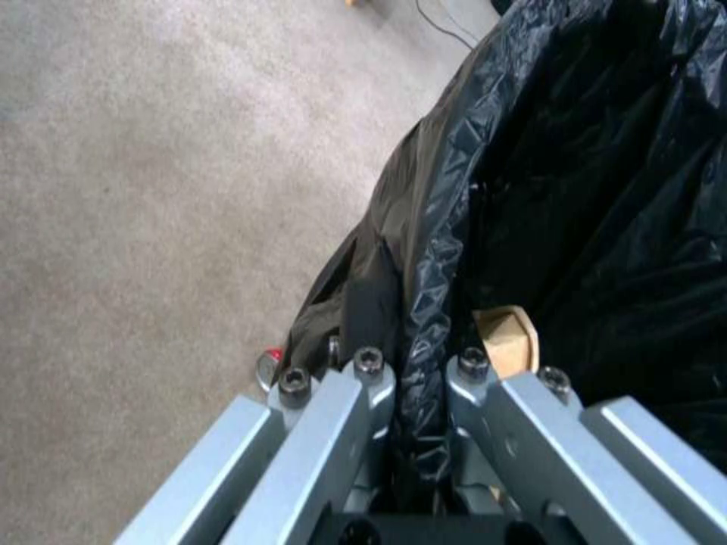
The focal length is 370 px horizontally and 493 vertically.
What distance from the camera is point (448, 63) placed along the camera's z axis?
1.805 metres

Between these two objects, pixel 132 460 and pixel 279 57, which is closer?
pixel 132 460

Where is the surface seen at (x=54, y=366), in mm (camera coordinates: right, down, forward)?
(-373, 85, 445)

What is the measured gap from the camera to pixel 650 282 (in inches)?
7.98

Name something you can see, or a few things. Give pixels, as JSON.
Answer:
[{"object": "brown paper bag", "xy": [506, 340]}]

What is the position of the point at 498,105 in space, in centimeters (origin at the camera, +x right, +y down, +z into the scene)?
(4.4, -4.1, 12.0)

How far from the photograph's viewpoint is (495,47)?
12.1 cm

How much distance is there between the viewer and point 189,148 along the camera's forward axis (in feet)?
2.307

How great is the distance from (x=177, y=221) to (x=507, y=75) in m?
0.616

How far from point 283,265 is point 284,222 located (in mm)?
82

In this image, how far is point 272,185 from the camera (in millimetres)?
779

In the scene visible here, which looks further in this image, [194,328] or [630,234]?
[194,328]

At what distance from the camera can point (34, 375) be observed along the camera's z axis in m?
0.433

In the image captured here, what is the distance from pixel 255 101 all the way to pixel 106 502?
67.4 cm

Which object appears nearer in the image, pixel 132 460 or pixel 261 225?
pixel 132 460

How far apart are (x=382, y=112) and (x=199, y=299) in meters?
0.806

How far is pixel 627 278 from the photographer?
0.679 ft

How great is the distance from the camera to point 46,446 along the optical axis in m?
0.411
